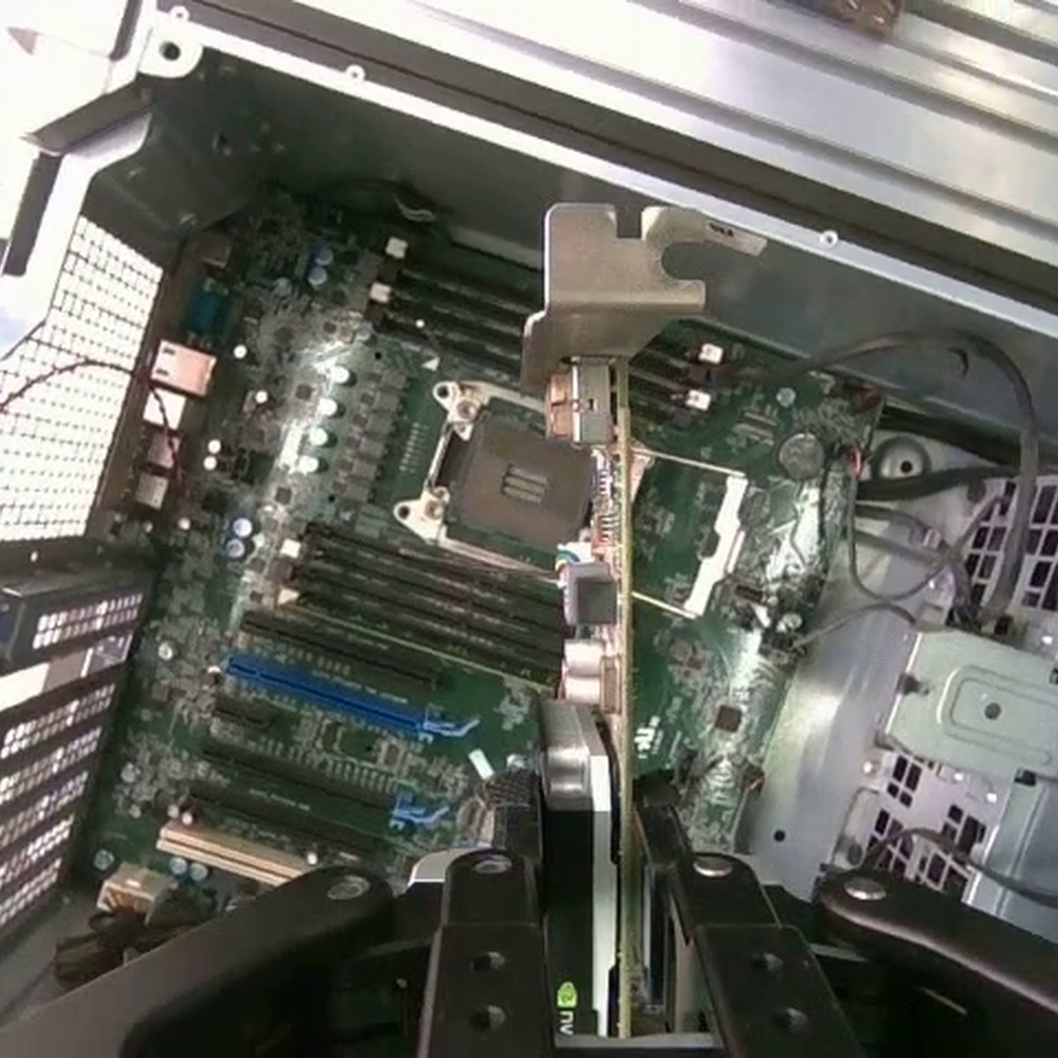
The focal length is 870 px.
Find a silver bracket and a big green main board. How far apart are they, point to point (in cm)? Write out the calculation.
Silver bracket: pixel (981, 706), depth ≈ 31.6 cm
Big green main board: pixel (340, 677), depth ≈ 38.8 cm
Offset in the image plane ≈ 25.1 cm
Depth offset = 38.8 - 31.6 = 7.2 cm
Distance = sqrt(offset in the image plane^2 + depth offset^2) = sqrt(25.1^2 + 7.2^2) = 26.1 cm
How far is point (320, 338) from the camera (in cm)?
38.3
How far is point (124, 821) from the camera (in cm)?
39.1
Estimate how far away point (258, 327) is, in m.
0.38
